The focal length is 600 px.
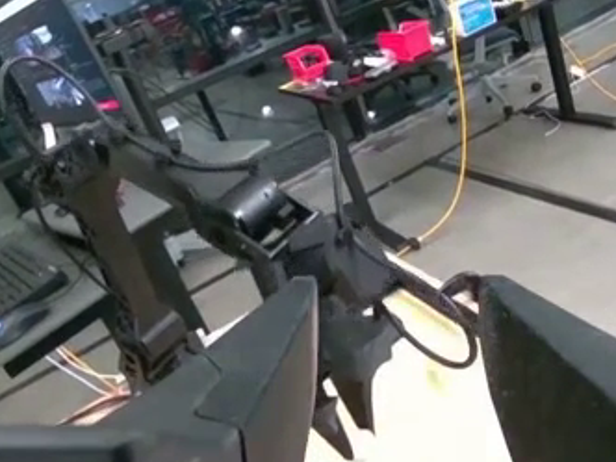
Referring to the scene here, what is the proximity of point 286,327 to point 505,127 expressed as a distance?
3.838 meters

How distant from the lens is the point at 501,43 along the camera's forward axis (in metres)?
3.821

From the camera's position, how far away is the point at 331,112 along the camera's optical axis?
283.1 cm

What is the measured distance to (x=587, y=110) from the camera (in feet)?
11.180

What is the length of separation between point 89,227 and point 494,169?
2810mm

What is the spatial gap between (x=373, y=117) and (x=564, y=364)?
4553 millimetres

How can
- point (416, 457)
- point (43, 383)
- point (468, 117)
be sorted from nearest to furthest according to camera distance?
point (416, 457)
point (43, 383)
point (468, 117)

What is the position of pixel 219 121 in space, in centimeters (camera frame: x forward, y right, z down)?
(384.8, -55.2, -70.0)

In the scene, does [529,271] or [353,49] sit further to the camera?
[353,49]

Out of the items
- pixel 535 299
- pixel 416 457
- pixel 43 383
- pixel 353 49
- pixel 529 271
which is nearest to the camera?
pixel 535 299

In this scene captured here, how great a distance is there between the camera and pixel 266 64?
3840 mm

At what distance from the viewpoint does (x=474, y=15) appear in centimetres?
265.9

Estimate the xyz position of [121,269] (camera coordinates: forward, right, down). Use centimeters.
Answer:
(75.2, -22.5, 4.6)

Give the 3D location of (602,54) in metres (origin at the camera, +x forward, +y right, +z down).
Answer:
(4.053, 2.083, -1.247)

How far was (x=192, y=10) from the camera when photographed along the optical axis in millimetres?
3690

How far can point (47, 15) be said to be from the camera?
129.5cm

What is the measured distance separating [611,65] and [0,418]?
13.361ft

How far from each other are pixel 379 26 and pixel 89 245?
11.388 feet

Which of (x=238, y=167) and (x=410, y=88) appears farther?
(x=410, y=88)

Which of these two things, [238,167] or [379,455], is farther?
[379,455]

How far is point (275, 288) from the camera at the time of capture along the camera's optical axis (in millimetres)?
556

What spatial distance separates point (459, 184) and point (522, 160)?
14.30 inches

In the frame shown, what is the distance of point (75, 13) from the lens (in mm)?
1237
